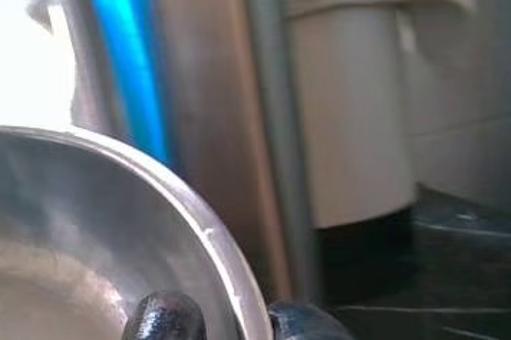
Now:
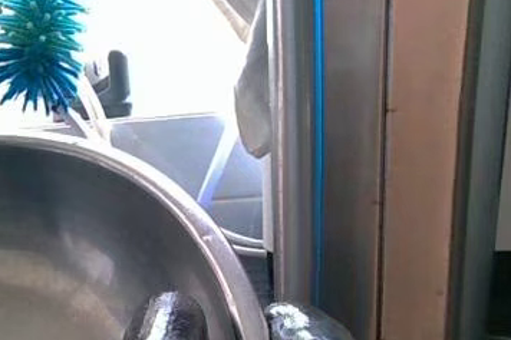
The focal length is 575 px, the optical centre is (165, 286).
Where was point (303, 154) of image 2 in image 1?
hidden
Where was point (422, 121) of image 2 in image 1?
[221, 124]
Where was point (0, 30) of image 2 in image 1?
out of view
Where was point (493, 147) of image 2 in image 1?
[292, 137]
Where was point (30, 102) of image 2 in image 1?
out of view
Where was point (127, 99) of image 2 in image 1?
out of view
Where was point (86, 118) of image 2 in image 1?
out of view
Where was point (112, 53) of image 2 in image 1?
out of view
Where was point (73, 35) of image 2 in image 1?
out of view
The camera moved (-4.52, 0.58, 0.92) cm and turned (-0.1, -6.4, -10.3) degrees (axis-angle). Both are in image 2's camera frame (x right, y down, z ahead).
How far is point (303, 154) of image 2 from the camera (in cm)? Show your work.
In image 1: hidden, so can't triangulate
Depth by eye ≈ 27.5 cm
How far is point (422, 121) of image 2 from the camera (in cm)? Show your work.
In image 1: (221, 124)
Lens distortion: small
With the camera's turn undone = (221, 124) rotated by (0.1, 6.4, 10.3) degrees = (316, 138)
Shift in x = 316 − 422 = -106 px
Pixels from centre = 316 − 165 = 151 px
Depth = (focal length × move right − pixels from centre × move ahead) / shift = (575 × (-4.52) − 151 × 0.92) / (-106) = (-2599 − 138.92) / (-106) = -2737.92 / (-106) = 25.8 cm
